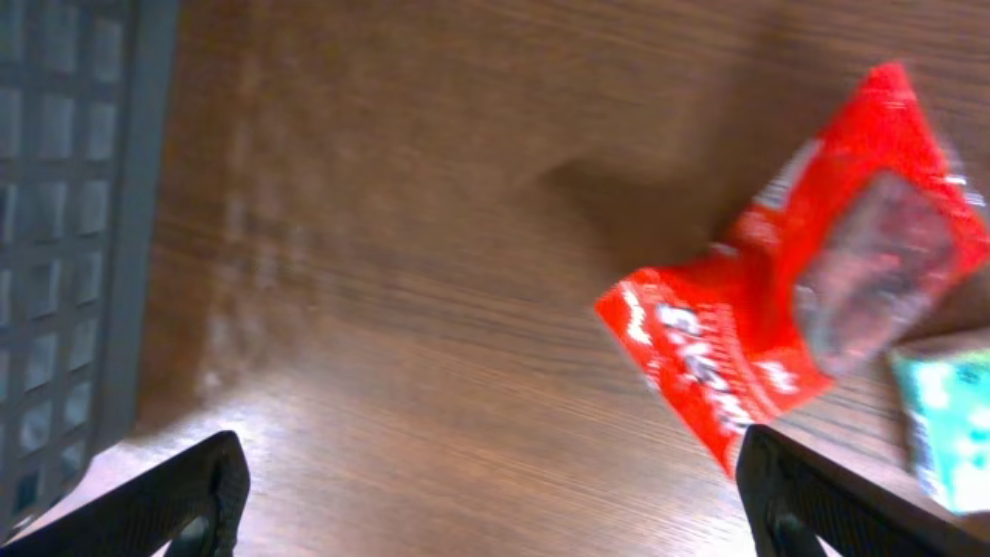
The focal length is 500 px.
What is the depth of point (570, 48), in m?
0.24
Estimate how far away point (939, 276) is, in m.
0.20
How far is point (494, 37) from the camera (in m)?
0.25
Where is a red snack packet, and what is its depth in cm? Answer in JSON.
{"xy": [751, 324], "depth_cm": 19.8}
